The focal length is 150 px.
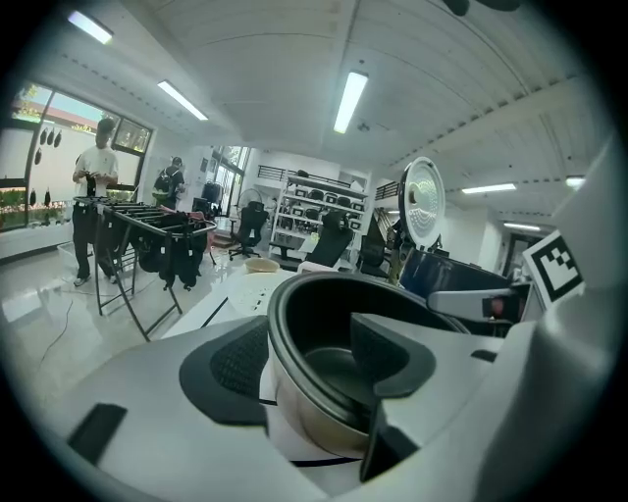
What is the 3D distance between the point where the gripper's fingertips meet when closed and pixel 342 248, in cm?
91.3

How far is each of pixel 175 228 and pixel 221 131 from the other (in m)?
3.941

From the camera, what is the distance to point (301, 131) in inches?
105.10

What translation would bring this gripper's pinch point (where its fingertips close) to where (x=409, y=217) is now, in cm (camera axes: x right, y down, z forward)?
(25.2, -13.0, 24.1)

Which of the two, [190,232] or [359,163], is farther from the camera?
[359,163]

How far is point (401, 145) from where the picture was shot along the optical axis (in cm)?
233.3

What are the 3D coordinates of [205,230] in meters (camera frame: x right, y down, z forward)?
(-0.613, -0.084, 0.742)

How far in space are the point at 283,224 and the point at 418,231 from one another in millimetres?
3198

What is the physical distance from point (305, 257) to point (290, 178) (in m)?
1.779

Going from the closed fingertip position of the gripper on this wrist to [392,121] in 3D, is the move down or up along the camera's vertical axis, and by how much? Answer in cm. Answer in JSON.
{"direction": "up", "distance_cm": 204.4}

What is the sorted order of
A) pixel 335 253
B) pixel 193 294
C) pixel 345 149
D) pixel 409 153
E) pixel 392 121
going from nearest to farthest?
1. pixel 335 253
2. pixel 193 294
3. pixel 392 121
4. pixel 409 153
5. pixel 345 149

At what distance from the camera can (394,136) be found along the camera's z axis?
7.033 ft

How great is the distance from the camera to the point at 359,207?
3255 millimetres

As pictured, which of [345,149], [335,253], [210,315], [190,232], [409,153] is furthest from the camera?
[345,149]

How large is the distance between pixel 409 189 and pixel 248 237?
260.1cm

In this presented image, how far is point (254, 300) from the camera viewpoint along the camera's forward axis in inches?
13.48

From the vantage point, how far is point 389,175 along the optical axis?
11.329ft

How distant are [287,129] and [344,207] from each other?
2.122 metres

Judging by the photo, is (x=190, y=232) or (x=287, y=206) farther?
(x=287, y=206)

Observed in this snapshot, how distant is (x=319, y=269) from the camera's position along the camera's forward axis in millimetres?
483

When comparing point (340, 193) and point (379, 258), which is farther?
point (340, 193)

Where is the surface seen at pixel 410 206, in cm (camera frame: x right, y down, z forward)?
(26.3, -10.5, 34.7)

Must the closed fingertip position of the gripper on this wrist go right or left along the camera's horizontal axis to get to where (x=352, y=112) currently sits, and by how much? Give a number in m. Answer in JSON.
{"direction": "right", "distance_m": 0.511}

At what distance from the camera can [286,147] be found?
3.206 m

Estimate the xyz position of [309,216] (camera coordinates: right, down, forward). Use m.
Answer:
(-0.061, -0.659, 3.264)

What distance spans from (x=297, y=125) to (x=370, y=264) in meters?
3.045

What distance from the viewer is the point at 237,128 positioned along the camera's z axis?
2.537m
